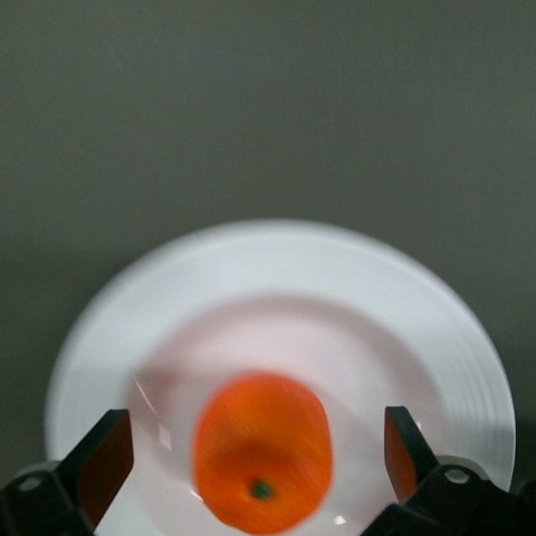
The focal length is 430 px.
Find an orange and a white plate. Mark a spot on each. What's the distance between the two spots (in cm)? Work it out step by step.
Orange: at (262, 458), depth ≈ 18.5 cm
White plate: at (314, 302), depth ≈ 20.7 cm
Gap in the image plane ≈ 7.0 cm
Depth gap = 20.7 - 18.5 = 2.2 cm
Distance = √(gap in the image plane² + depth gap²) = √(7.0² + 2.2²) = 7.3 cm
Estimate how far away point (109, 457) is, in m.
0.132
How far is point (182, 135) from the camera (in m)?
0.210
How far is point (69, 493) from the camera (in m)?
0.111
